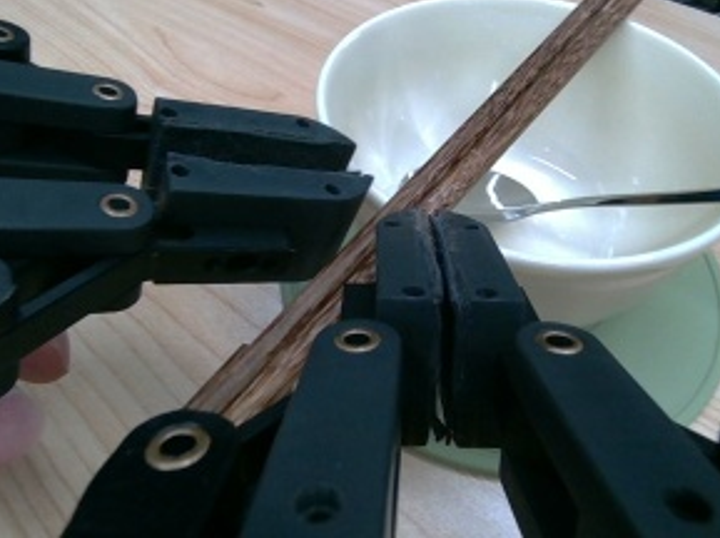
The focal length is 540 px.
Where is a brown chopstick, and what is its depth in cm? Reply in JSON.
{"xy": [257, 377], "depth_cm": 8.7}
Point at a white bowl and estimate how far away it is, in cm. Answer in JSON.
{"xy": [646, 128], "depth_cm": 18.3}
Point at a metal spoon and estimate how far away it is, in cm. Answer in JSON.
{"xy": [514, 205], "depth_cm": 18.3}
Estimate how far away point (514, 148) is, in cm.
21.6
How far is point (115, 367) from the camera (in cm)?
17.0
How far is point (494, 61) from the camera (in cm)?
20.3
